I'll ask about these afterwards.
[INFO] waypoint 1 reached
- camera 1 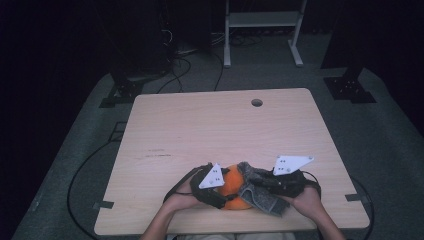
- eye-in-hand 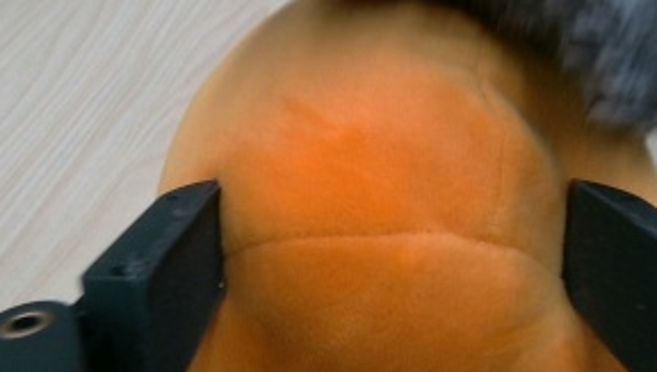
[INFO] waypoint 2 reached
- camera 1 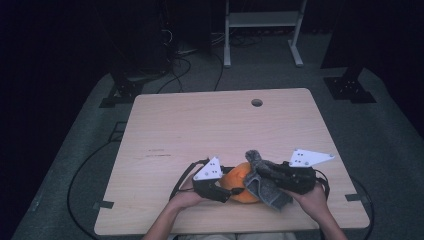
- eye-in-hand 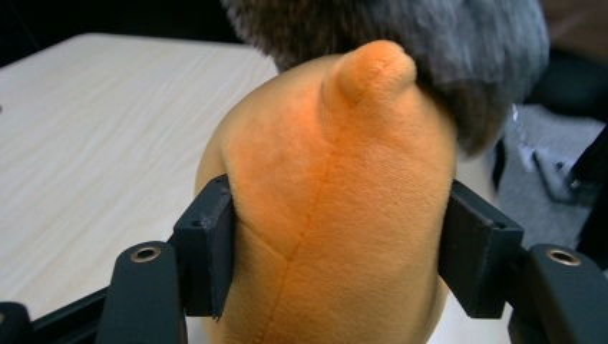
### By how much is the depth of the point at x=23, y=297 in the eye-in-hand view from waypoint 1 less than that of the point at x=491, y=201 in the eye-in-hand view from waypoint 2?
39 millimeters.

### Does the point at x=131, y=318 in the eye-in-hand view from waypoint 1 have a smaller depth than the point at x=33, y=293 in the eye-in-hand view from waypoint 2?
Yep.

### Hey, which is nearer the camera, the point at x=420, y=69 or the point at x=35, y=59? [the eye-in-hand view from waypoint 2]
The point at x=420, y=69.

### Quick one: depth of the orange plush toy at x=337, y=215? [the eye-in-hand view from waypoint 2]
Roughly 73 millimeters.

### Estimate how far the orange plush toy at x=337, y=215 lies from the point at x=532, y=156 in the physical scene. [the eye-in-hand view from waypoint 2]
Roughly 1505 millimeters.

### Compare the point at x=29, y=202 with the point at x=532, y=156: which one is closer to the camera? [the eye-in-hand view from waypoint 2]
The point at x=29, y=202.

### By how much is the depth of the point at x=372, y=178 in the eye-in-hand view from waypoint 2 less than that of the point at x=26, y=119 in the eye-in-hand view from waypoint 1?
197 millimeters.

